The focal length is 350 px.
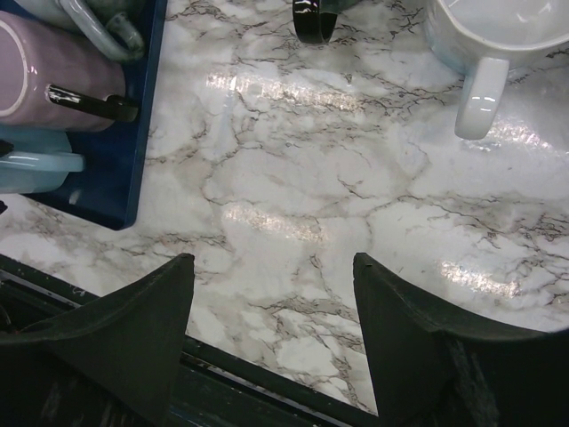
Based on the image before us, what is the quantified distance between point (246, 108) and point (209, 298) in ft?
0.604

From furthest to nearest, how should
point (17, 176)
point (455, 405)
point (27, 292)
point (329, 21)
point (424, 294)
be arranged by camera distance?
point (27, 292), point (17, 176), point (329, 21), point (424, 294), point (455, 405)

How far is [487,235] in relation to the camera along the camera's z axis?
258mm

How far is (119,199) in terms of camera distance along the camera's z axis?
0.354 meters

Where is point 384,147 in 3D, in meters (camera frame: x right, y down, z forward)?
(0.075, -0.053, 0.269)

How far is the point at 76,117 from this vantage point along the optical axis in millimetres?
294

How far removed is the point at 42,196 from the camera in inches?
15.16

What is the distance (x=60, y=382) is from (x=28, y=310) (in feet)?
1.531

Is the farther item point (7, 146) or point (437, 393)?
point (7, 146)

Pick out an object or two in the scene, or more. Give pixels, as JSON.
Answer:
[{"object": "white mug", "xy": [497, 36]}]

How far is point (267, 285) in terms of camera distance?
32.3 cm

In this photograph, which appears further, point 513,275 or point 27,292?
point 27,292

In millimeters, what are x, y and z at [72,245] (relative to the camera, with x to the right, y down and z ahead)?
(-241, 34, 388)

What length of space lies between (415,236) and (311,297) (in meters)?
0.104

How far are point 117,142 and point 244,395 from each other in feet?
0.933

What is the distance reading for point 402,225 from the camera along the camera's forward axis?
0.905 feet

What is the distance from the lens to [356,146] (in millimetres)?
275

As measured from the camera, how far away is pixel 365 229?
0.935 ft
